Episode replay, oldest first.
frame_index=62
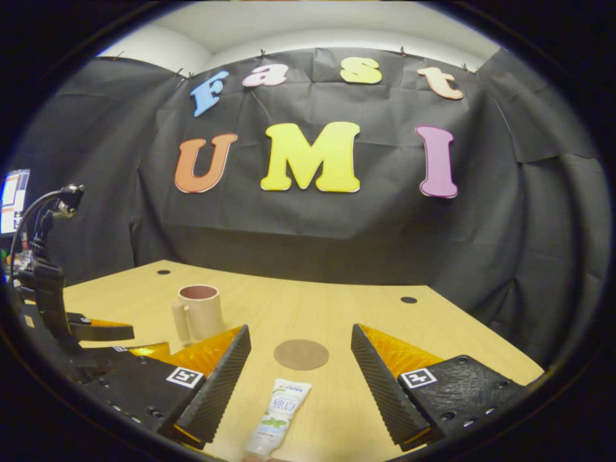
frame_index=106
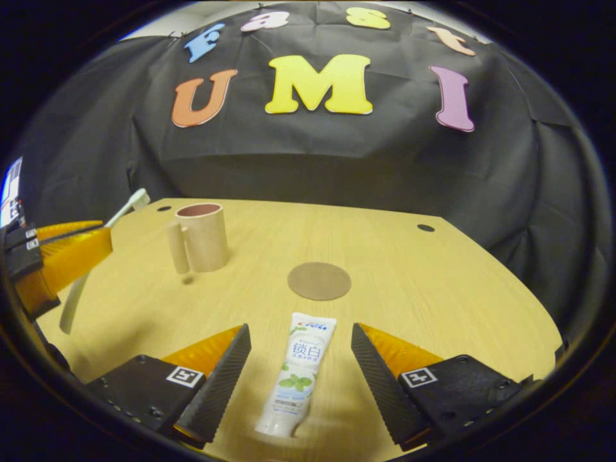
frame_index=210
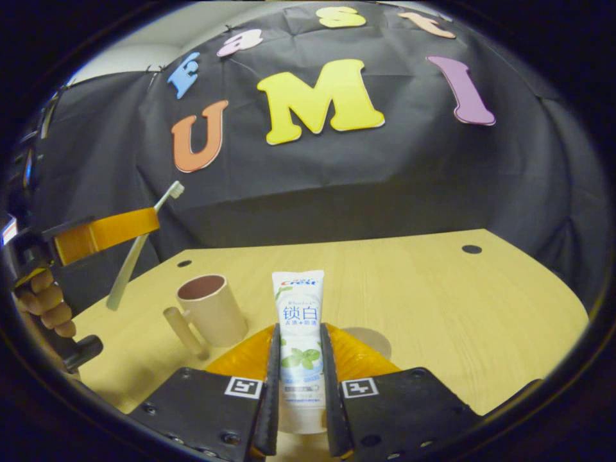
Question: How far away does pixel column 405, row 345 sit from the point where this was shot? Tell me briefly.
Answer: 19.5 centimetres or so.

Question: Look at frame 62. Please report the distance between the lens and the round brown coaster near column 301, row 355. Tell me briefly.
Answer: 29.4 centimetres.

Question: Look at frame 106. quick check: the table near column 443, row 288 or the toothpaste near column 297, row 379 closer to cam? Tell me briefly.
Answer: The toothpaste is closer.

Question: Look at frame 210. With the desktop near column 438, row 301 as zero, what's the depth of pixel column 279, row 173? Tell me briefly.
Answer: Looks like 30.8 centimetres.

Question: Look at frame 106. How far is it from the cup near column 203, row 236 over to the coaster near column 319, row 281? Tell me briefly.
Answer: Somewhere around 18.0 centimetres.

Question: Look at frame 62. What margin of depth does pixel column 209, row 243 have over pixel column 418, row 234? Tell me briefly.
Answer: About 10.5 centimetres further away.

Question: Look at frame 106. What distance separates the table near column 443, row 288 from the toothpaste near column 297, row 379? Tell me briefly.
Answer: Roughly 27.1 centimetres in a straight line.

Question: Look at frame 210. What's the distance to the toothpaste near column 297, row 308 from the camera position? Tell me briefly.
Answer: About 13.7 centimetres from the camera.

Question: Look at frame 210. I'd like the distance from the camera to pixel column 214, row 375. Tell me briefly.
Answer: I'd say 6.0 centimetres.

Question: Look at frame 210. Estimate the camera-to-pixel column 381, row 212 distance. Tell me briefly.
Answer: I'd say 52.5 centimetres.

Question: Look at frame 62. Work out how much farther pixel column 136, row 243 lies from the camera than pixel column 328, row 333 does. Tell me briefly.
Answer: 40.4 centimetres more distance.

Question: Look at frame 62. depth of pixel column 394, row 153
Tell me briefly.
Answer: It's roughly 62.4 centimetres from the lens.

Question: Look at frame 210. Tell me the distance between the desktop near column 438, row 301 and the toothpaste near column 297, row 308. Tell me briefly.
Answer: The distance is about 25.3 centimetres.

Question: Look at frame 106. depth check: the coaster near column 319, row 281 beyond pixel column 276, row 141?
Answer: no

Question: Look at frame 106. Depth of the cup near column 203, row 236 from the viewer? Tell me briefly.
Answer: It's about 26.3 centimetres away.

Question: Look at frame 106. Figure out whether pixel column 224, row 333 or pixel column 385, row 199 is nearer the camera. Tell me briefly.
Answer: Pixel column 224, row 333 is closer to the camera.

